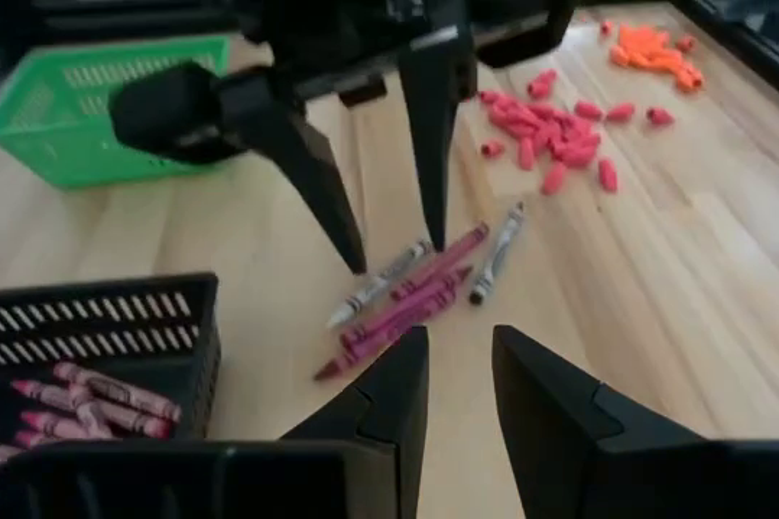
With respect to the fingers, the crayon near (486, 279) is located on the right.
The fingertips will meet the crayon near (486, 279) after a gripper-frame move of 0.029 m right, 0.053 m down and 0.164 m forward.
